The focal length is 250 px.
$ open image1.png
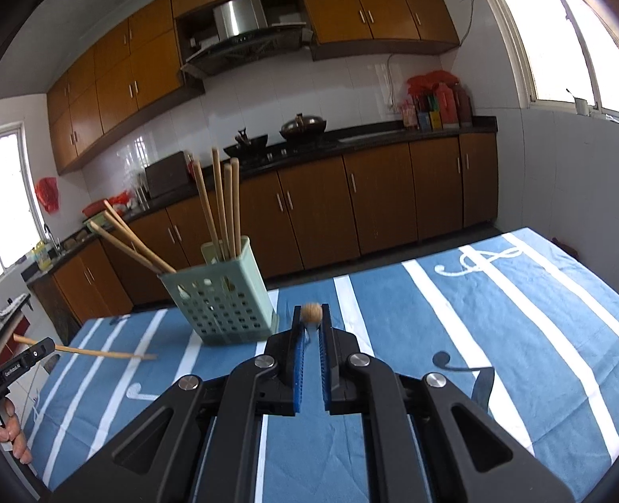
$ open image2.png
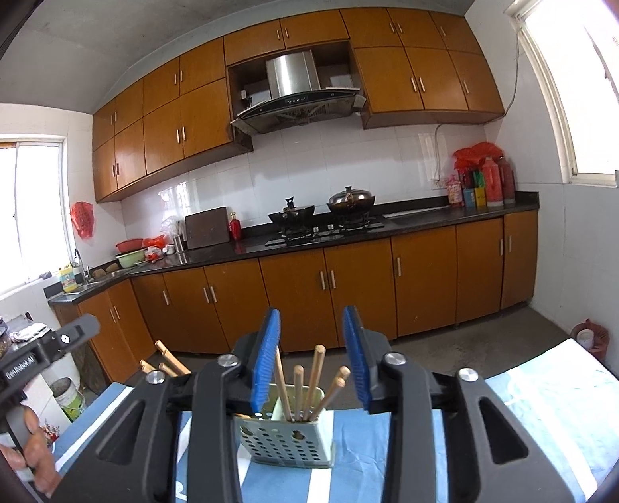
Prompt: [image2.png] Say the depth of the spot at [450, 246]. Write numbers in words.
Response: one hundred twenty-five centimetres

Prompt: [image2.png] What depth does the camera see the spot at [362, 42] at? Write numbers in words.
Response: one hundred twenty centimetres

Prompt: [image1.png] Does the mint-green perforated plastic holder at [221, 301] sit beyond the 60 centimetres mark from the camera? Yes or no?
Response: no

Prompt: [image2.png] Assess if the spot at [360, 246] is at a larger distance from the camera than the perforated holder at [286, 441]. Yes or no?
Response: yes

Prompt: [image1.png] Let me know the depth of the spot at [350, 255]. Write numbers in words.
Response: one hundred fifty-eight centimetres

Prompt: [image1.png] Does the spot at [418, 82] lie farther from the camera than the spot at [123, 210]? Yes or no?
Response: no

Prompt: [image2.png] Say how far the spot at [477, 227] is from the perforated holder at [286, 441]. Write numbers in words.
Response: one hundred forty-five centimetres

